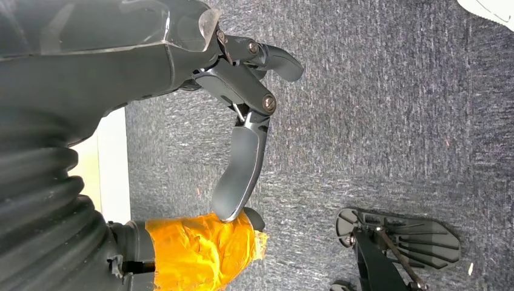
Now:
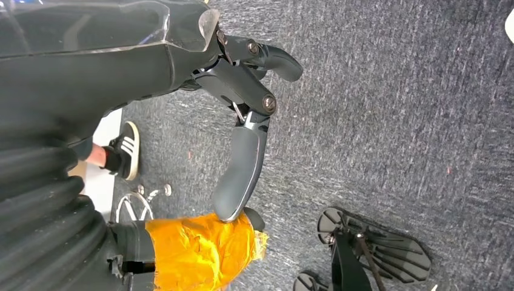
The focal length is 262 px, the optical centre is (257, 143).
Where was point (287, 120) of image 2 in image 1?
[283, 134]
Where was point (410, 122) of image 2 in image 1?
[398, 107]
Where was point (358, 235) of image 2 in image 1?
[377, 228]
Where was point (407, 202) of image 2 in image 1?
[417, 184]
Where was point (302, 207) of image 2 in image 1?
[317, 215]
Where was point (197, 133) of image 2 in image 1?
[201, 168]
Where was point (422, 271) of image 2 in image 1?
[453, 252]
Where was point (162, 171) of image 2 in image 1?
[176, 213]
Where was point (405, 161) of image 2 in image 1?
[403, 145]
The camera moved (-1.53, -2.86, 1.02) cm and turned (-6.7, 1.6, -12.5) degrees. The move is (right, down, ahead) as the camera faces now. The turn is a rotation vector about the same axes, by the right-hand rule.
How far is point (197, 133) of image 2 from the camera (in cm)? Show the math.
Match in image 1: (201, 168)
Lens distortion: small
Corrected for the turn = (201, 168) rotated by (6.7, -1.6, 12.5) degrees = (193, 124)
Parallax in y = 124 − 133 = -9 px, too small to triangulate
Depth by eye ≈ 83.6 cm
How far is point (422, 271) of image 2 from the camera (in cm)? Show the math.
Match in image 1: (453, 252)
Lens distortion: small
Corrected for the turn = (453, 252) rotated by (6.7, -1.6, 12.5) degrees = (410, 252)
Parallax in y = 252 − 271 = -19 px
Pixels from centre = 252 − 143 = 109 px
Depth = (focal length × move down − pixels from centre × move ahead) / parallax = (262 × (-2.86) − 109 × 1.02) / (-19) = (-749.32 − 111.18) / (-19) = -860.5 / (-19) = 45.3 cm
